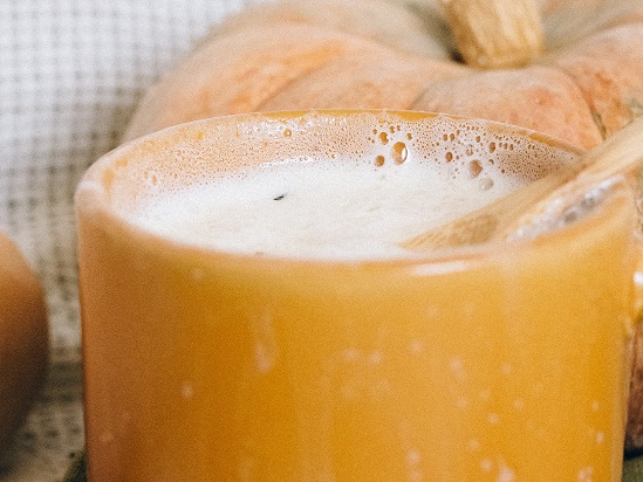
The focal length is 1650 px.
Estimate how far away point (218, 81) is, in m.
0.38
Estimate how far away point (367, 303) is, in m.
0.23
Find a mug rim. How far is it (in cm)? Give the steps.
Position in the image: (421, 263)
Edge pixels: (79, 188), (608, 202)
Size in the image = sqrt((608 - 79)^2 + (202 - 188)^2) = 529 px
Physical size: about 8.0 cm
Depth = focal length * physical size / size in the image = 1650 * 8.0 / 529 = 25.0 cm
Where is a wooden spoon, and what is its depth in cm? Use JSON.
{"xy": [637, 144], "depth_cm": 25.9}
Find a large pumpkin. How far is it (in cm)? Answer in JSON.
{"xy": [596, 82], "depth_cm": 35.5}
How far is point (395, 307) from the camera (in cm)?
23.6
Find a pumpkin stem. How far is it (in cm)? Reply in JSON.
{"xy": [493, 23], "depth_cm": 39.8}
